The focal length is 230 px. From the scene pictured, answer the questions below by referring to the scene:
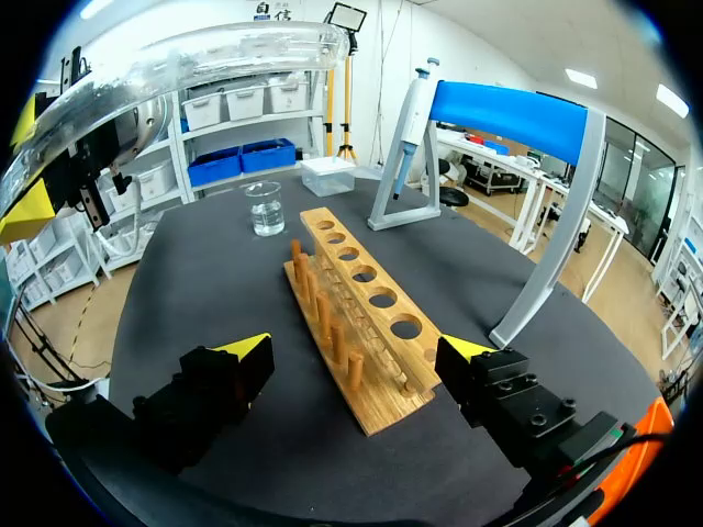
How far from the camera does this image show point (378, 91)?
204.9cm

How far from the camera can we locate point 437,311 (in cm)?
26.5

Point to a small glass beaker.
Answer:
(264, 209)

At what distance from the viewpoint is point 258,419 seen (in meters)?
0.156

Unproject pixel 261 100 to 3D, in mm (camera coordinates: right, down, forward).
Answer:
(-654, -1084, 1245)

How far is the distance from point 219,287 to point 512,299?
422 millimetres

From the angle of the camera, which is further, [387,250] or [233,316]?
[387,250]

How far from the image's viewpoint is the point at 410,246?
377 mm

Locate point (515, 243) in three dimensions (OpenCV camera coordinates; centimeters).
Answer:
(130.4, -10.9, 157.1)

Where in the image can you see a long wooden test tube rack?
(341, 286)

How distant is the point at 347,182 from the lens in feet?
1.818

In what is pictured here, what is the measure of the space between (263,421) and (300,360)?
0.075 metres

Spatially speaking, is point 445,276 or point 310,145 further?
point 310,145

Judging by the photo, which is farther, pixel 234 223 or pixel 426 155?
pixel 234 223

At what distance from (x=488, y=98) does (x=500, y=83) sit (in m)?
4.464

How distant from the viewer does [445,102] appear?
25.2cm

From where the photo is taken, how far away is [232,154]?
68.17 inches

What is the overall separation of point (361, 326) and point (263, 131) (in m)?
2.256

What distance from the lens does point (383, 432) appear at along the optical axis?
0.506 feet
